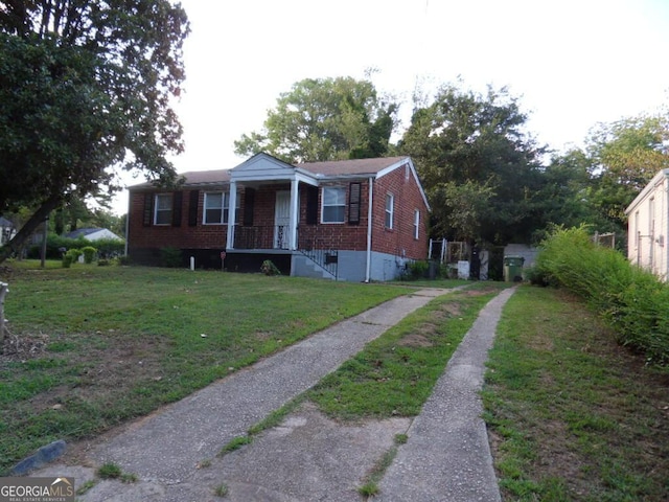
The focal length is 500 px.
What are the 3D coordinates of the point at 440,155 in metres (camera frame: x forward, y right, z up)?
(25.19, 5.40, 4.86)

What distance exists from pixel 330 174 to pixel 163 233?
744 centimetres

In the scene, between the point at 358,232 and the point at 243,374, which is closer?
the point at 243,374

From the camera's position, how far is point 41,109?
1043 cm

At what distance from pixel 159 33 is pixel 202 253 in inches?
302

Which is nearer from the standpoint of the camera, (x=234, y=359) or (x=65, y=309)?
(x=234, y=359)

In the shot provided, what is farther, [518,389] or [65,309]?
[65,309]

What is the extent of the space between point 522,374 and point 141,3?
13.3 meters

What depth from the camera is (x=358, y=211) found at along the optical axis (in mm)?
15781

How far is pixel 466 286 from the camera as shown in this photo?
15.3 metres

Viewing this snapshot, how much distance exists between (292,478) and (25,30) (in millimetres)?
13778

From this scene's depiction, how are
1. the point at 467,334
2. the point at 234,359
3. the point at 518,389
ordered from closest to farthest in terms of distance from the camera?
the point at 518,389 → the point at 234,359 → the point at 467,334

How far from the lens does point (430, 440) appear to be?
373 cm

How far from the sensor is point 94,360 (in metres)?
5.31

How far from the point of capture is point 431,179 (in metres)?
26.1

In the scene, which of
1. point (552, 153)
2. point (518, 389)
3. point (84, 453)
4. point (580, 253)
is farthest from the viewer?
point (552, 153)

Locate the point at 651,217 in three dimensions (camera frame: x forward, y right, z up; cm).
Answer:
(1369, 877, 94)

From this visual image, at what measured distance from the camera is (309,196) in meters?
16.6

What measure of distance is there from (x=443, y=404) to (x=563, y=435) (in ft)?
3.37

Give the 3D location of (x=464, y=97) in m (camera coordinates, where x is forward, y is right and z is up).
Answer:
(25.95, 6.82, 8.02)

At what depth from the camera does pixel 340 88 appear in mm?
39500

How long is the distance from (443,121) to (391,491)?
986 inches

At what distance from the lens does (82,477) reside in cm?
325
